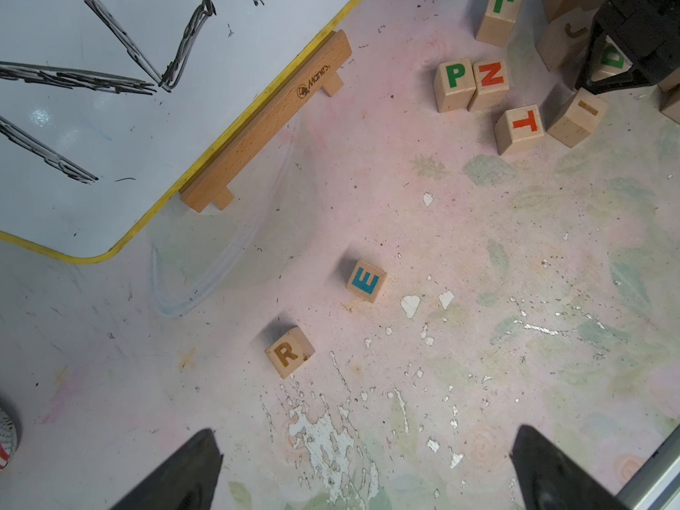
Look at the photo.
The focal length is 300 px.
* **the wooden block @ (292, 350) offset left or right of the gripper (millimeters):** 65 left
* **lateral correction for the wooden stand @ (202, 189):** left
* **the wooden block @ (292, 350) forward distance from tips along the tool axis (millimeters):** 144
